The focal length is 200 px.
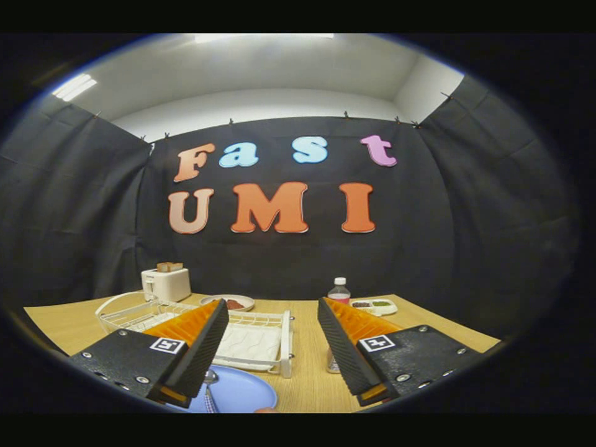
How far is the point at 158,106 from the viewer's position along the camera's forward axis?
1.245 meters

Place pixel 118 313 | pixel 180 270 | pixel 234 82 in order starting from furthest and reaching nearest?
pixel 234 82 → pixel 180 270 → pixel 118 313

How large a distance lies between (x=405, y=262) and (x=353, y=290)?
27.6 cm

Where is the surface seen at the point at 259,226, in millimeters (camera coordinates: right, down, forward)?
(-160, 16, 845)

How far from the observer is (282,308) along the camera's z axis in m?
0.666

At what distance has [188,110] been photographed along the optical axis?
1.223m

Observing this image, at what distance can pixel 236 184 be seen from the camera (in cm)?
88.1

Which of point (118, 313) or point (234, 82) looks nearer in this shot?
point (118, 313)

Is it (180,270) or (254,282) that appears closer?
(180,270)

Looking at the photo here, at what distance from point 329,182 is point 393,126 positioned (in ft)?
1.888

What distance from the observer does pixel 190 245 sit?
842mm

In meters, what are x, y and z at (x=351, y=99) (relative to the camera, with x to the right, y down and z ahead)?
(0.479, -1.141, 1.313)

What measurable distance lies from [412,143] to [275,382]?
1207 mm

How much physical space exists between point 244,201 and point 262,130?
44.3 centimetres

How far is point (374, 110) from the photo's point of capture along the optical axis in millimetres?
1296

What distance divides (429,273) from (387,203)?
1.379 feet

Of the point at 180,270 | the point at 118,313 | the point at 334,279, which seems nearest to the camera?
the point at 118,313

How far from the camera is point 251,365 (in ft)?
0.854

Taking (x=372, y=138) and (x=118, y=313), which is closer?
(x=118, y=313)

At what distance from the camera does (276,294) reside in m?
0.792

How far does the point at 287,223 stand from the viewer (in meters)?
0.843

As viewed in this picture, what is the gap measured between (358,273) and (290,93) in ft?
5.001

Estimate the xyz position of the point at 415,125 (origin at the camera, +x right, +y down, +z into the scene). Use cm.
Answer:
(69.3, -63.4, 88.5)
